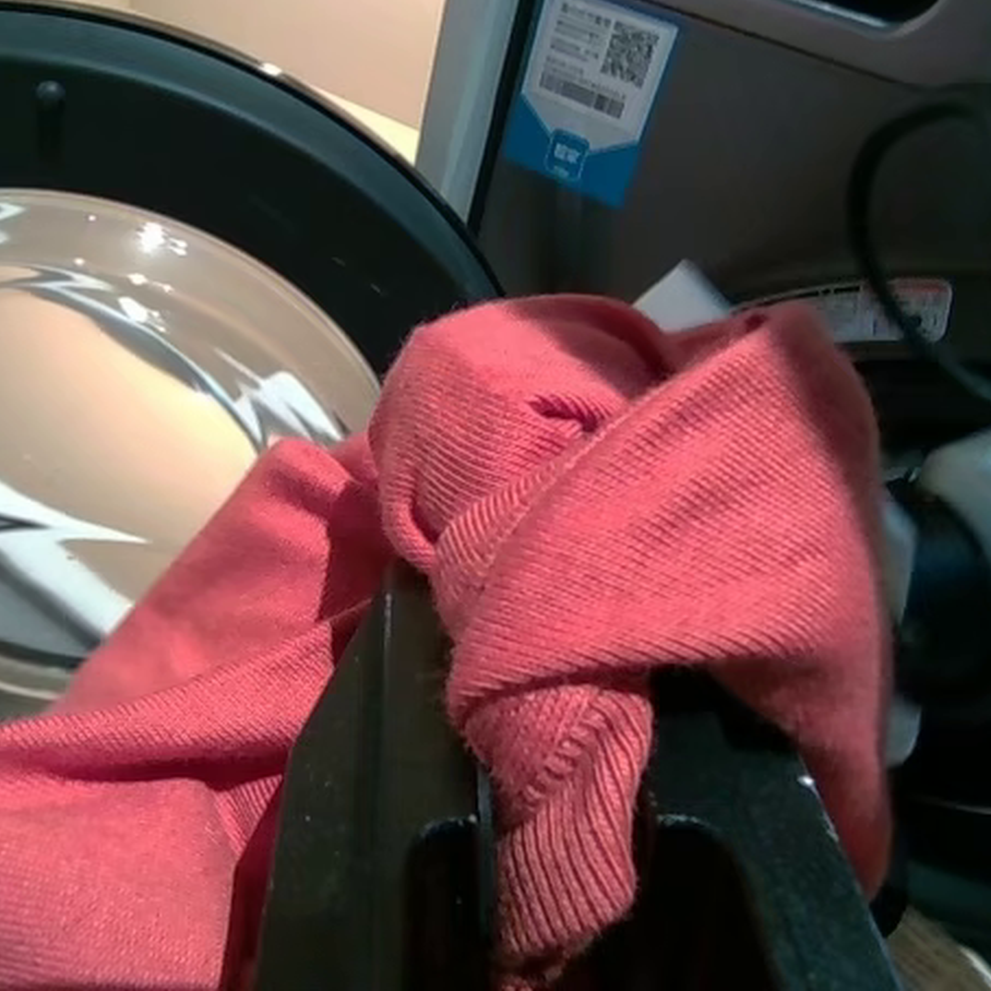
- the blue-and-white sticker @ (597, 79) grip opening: 5.7 centimetres
